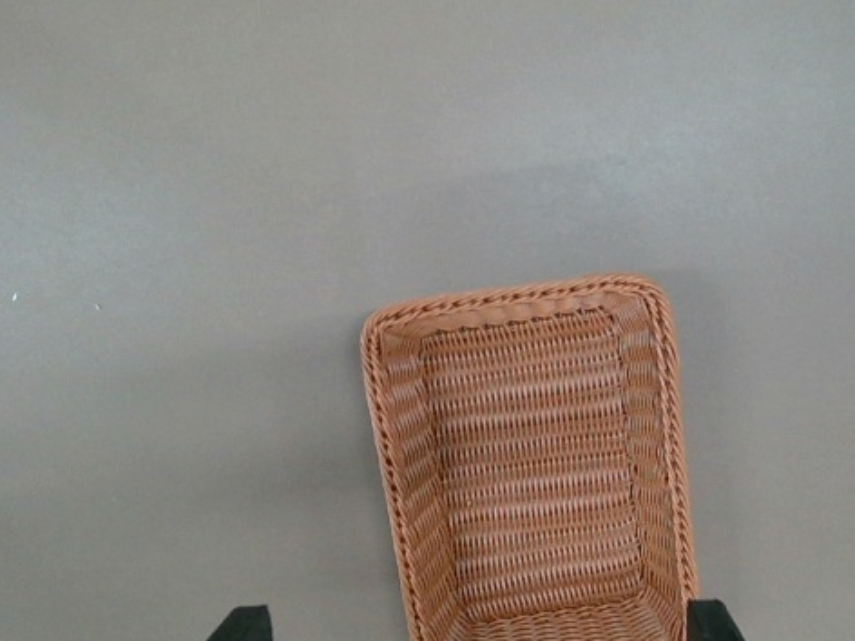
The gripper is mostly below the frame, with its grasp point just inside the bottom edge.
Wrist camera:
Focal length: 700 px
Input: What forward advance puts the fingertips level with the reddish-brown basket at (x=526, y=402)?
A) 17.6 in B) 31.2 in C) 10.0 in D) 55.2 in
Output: A
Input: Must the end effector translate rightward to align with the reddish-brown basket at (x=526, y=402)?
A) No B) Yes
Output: B
